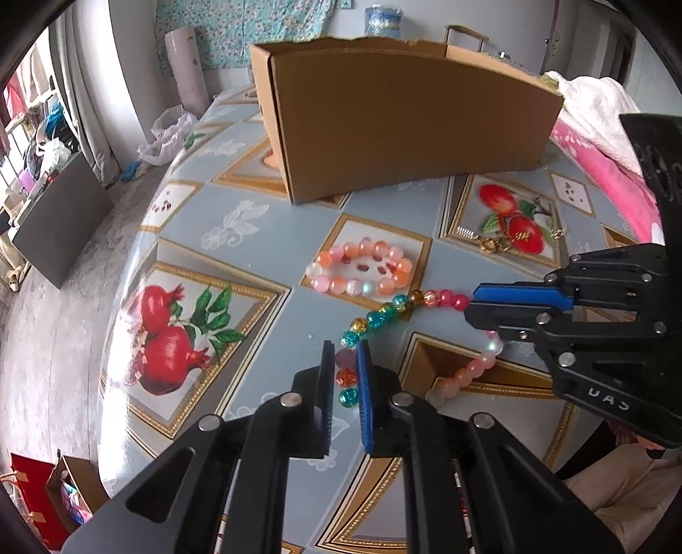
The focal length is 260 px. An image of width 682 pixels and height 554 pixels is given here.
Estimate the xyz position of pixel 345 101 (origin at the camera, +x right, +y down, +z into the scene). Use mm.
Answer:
(2, -120, 138)

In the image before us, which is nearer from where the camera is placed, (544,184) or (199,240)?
(199,240)

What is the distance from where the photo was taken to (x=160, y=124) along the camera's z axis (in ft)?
3.608

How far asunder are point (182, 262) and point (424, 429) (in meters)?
0.197

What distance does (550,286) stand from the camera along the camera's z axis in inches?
4.88

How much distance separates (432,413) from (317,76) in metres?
0.177

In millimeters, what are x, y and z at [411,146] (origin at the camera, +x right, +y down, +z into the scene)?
(56, -113, 185)

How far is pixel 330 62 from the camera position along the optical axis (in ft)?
0.368

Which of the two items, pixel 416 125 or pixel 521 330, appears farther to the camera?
pixel 416 125

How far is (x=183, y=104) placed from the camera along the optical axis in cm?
124.4

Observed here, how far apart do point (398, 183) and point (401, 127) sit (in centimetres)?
5.9

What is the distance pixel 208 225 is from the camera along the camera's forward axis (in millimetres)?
197

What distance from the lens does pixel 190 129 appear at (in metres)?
1.154

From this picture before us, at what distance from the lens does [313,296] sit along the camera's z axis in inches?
6.43

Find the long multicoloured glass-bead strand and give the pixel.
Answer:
[386, 313]

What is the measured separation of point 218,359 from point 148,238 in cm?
14.9

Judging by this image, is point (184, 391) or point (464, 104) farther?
point (464, 104)

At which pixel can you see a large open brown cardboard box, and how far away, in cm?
(405, 115), 15.8 cm

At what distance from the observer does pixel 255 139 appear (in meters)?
0.270
